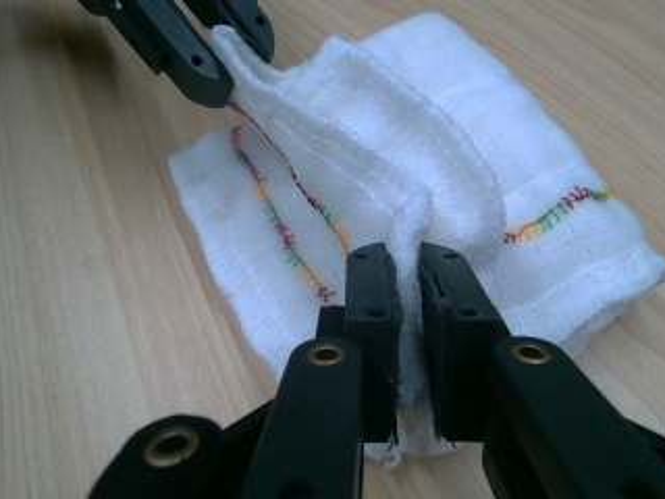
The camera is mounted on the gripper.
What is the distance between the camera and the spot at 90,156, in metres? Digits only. 0.198
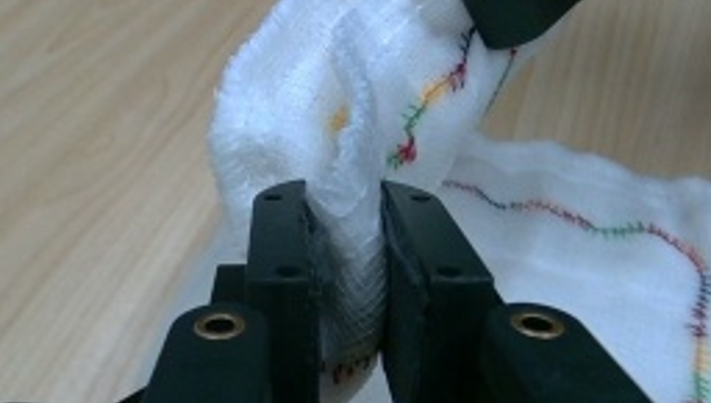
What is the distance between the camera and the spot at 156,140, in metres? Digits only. 0.233
